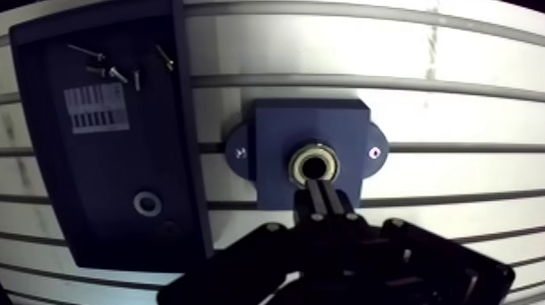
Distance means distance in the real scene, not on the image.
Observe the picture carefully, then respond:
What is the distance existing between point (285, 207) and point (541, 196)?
0.921ft

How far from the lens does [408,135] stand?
24.9 centimetres

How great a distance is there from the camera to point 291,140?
22.3cm

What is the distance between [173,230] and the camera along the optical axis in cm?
27.1

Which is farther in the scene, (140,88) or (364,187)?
(364,187)

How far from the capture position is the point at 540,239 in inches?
12.06

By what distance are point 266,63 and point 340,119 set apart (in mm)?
62

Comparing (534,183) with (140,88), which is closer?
(140,88)

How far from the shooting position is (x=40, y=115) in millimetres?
213

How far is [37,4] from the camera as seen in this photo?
197 mm

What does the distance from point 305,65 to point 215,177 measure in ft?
0.351

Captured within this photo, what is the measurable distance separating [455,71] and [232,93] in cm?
16.7

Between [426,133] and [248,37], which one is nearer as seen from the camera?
[248,37]

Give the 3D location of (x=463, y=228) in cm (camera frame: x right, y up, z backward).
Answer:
(18.5, -7.2, -29.0)

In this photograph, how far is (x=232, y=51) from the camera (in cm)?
22.2

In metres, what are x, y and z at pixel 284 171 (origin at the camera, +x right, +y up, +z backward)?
(0.008, -0.013, -0.231)

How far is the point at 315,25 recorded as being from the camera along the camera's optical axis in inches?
8.50

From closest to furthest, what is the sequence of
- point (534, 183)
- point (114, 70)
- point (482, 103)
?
point (114, 70), point (482, 103), point (534, 183)

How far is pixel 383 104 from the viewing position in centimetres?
23.9

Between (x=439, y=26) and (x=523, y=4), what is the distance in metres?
0.090

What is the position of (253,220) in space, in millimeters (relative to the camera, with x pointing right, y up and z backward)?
(-15, -55, -279)

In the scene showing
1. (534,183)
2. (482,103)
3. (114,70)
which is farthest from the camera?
(534,183)
